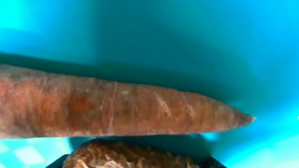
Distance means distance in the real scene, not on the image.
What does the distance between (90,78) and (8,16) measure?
0.032 metres

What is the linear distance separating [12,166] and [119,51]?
0.088 m

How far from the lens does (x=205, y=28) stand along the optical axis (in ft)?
0.215

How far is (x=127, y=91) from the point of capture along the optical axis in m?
0.065

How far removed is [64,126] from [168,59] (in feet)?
0.129

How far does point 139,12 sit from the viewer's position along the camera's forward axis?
0.063m

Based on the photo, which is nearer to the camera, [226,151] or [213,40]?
[213,40]

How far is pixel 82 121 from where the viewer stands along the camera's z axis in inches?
2.38

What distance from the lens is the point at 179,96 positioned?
67 mm

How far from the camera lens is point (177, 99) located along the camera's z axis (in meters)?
0.066

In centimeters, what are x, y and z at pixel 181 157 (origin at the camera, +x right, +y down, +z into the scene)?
(1.3, 3.1, 8.6)

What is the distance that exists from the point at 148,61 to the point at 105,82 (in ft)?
0.053

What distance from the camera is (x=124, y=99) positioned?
0.206 ft

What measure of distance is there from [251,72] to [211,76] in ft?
0.043

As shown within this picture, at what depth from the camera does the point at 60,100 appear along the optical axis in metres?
0.059

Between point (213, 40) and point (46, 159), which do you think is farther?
point (46, 159)

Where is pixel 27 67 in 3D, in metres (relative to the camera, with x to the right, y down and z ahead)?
(-0.044, -0.006, 0.072)

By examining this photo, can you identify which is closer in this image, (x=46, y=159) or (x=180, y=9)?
(x=180, y=9)

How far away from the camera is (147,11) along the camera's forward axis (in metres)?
0.063

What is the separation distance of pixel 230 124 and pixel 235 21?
0.033m

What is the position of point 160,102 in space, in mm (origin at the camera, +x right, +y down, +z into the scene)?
(3, 6, 64)
